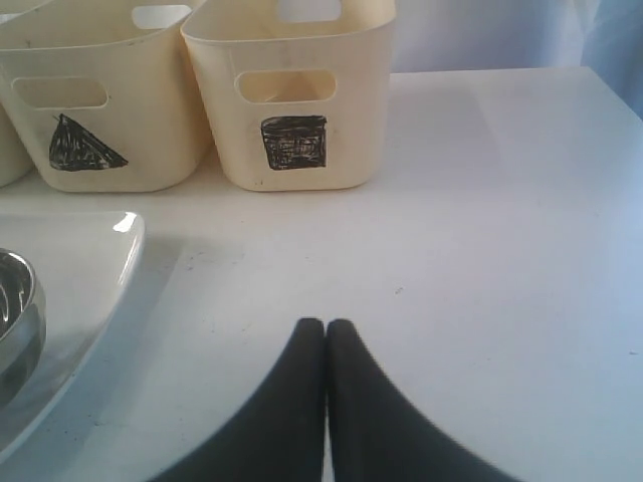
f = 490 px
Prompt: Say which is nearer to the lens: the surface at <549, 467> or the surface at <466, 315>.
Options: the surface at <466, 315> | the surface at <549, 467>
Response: the surface at <549, 467>

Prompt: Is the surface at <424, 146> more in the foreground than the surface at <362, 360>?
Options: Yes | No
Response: No

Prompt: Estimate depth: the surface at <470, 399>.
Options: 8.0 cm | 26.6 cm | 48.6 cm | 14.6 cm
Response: 26.6 cm

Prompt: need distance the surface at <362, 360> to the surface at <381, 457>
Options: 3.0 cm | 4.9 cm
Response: 3.0 cm

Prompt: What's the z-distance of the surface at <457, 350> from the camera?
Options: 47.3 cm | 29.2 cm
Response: 29.2 cm

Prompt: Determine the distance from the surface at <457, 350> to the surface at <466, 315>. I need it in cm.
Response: 3.0 cm.

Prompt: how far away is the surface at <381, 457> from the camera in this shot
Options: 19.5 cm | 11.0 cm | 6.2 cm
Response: 6.2 cm

